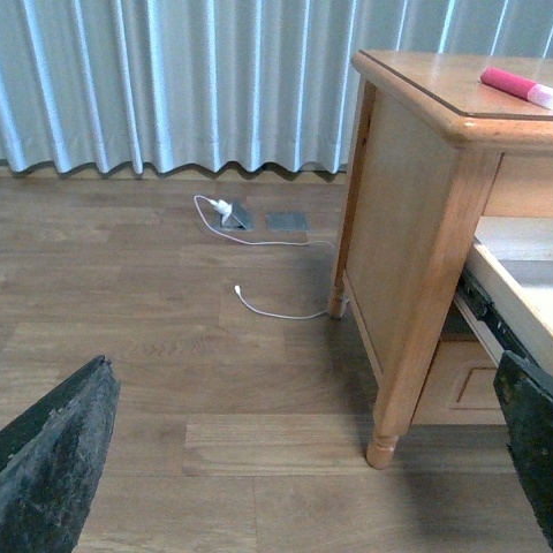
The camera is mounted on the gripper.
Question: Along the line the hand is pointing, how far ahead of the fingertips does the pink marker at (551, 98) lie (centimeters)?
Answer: About 34.2cm

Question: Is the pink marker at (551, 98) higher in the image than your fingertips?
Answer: Yes

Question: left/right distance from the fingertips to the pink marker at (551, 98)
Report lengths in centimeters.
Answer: 24.7cm right

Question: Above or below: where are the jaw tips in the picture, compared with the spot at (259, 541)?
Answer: Above

